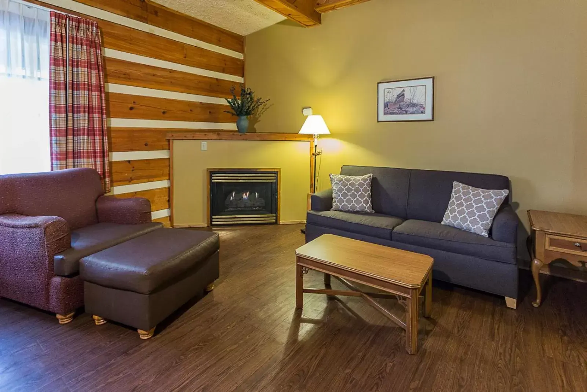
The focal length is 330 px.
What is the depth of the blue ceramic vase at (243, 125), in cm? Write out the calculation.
Endpoints: (242, 115), (242, 133)
True size ≈ 24.5 cm
Size in the image = 133 - 115 = 18 px
Distance from the camera = focal length · true size / size in the image = 330 · 24.5 / 18 = 449.2 cm
